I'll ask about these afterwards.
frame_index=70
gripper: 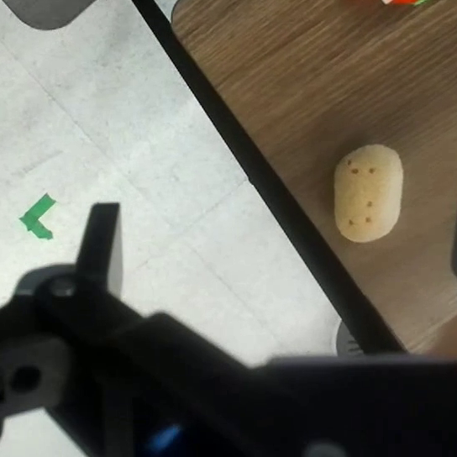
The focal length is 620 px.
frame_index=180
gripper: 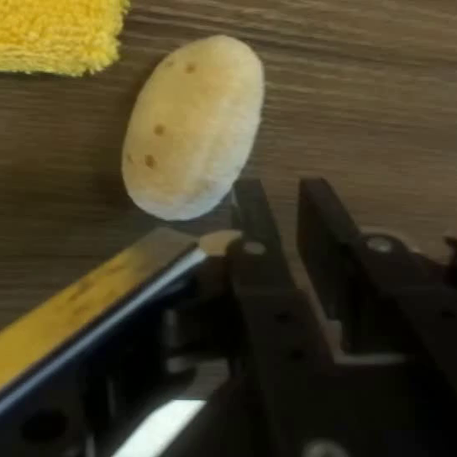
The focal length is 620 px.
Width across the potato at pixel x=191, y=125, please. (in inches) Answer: 1.6
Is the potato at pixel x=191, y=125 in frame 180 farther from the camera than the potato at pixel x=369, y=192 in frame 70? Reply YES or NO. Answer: NO.
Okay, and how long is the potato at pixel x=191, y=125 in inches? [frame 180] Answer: 2.5
